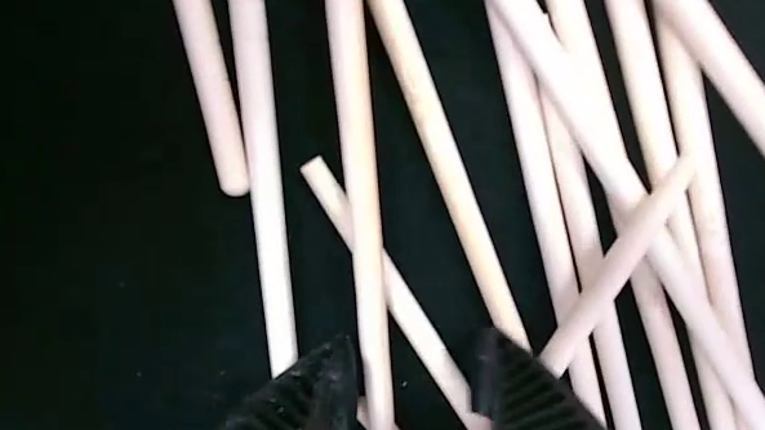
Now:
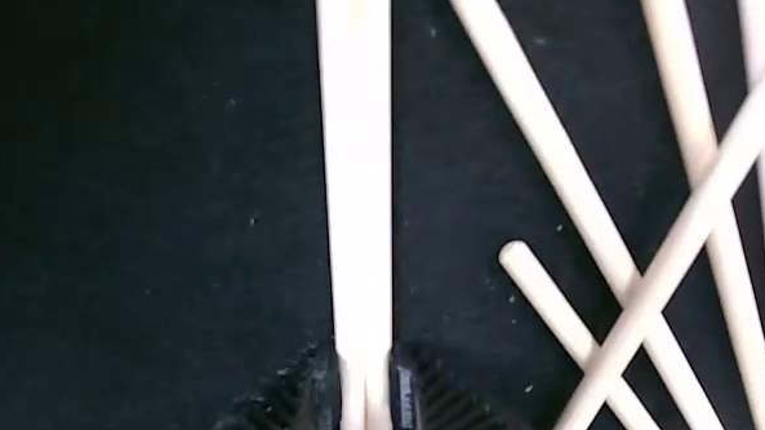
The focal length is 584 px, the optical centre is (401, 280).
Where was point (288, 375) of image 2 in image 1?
on the gripper
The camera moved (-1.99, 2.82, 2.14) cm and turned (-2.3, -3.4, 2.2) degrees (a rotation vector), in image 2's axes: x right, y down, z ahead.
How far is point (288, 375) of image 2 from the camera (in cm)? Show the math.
In image 1: it moves with the camera, so can't triangulate
Estimated depth ~ 11.1 cm
